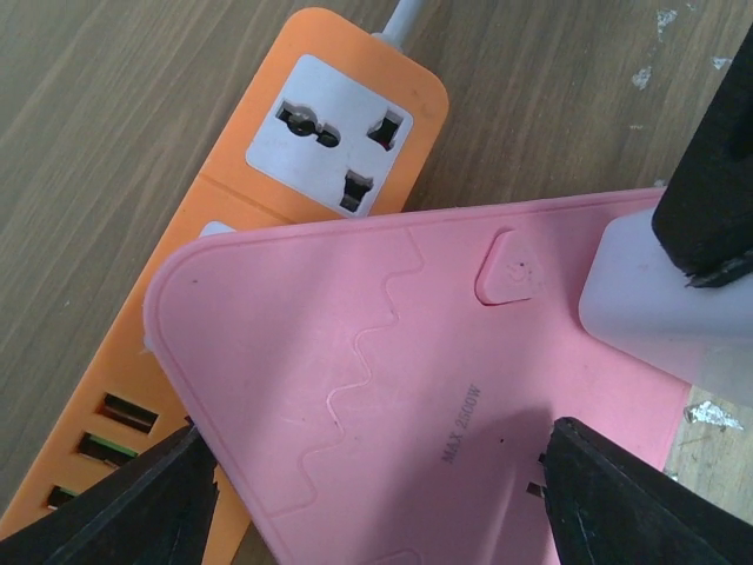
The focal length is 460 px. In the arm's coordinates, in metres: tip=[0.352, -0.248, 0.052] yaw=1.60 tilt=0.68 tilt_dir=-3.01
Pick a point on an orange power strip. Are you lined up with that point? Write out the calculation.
Orange power strip: pixel (237, 177)
Spot straight below the gripper: (378, 453)
Gap right in the picture ~ -0.033 m
Gap up in the picture ~ 0.063 m
Picture right, in the arm's axes = (cos(yaw), sin(yaw)) = (cos(1.60), sin(1.60)) = (-0.029, 1.000)
Picture up, in the arm's axes = (-sin(yaw), cos(yaw)) = (-1.000, -0.029)
Move = gap right * picture right + gap up * picture up = -0.033 * (-0.029, 1.000) + 0.063 * (-1.000, -0.029) = (-0.062, -0.035) m
New position = tip + move = (0.352, -0.248) + (-0.062, -0.035) = (0.290, -0.283) m
Distance to move = sqrt((-0.062)**2 + (-0.035)**2) = 0.071 m
Lined up (within 0.02 m)? 0.071 >= 0.02, so no
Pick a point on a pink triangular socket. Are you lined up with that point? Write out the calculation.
Pink triangular socket: pixel (388, 341)
Spot straight below the gripper: (378, 453)
Gap right in the picture ~ 0.004 m
Gap up in the picture ~ 0.021 m
Picture right, in the arm's axes = (cos(yaw), sin(yaw)) = (cos(1.60), sin(1.60)) = (-0.029, 1.000)
Picture up, in the arm's axes = (-sin(yaw), cos(yaw)) = (-1.000, -0.029)
Move = gap right * picture right + gap up * picture up = 0.004 * (-0.029, 1.000) + 0.021 * (-1.000, -0.029) = (-0.021, 0.003) m
New position = tip + move = (0.352, -0.248) + (-0.021, 0.003) = (0.331, -0.245) m
Distance to move = sqrt((-0.021)**2 + 0.003**2) = 0.021 m
Lined up (within 0.02 m)? 0.021 >= 0.02, so no
